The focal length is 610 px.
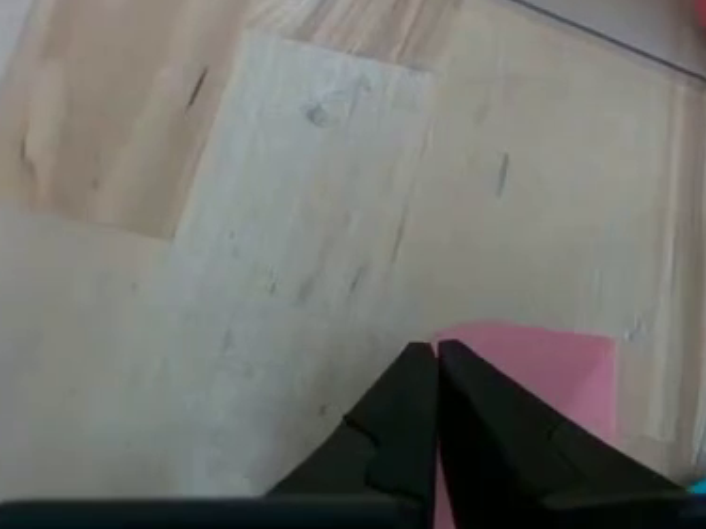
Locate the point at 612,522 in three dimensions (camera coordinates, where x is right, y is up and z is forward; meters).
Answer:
(0.018, -0.018, 0.042)

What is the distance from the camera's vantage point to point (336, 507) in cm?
3.5

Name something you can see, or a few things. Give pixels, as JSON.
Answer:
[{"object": "pink spatula", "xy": [554, 373]}]

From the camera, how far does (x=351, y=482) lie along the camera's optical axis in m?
0.06

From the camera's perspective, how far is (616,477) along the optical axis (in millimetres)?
59

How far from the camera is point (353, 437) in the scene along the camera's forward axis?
70 mm

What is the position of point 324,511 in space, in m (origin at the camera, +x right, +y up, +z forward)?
(-0.002, -0.014, 0.035)

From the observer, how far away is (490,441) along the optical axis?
0.234 ft

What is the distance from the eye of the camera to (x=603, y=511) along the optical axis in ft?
0.14

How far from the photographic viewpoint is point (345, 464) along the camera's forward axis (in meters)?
0.06

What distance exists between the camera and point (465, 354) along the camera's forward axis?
98mm
